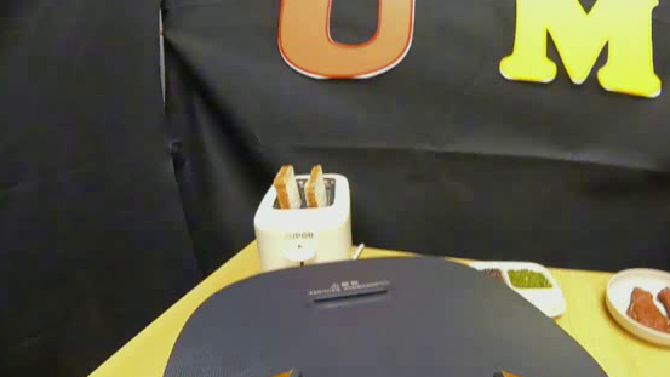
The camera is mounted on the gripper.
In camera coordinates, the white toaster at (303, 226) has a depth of 457 mm.
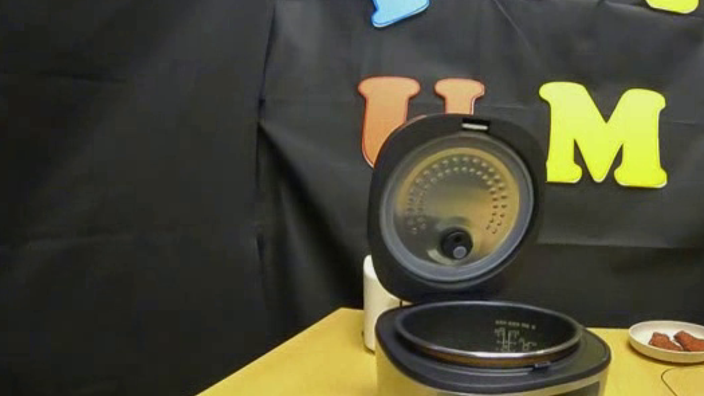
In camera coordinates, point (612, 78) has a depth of 952 mm.
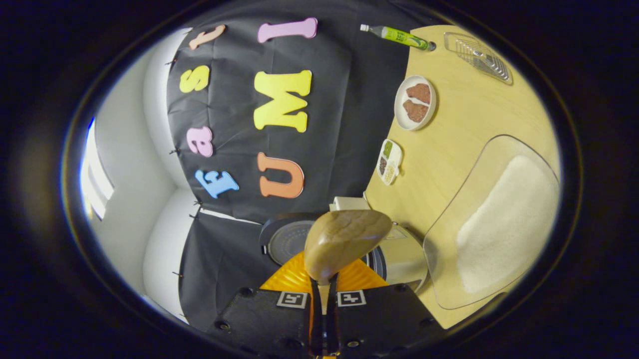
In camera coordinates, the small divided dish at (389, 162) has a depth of 588 mm.
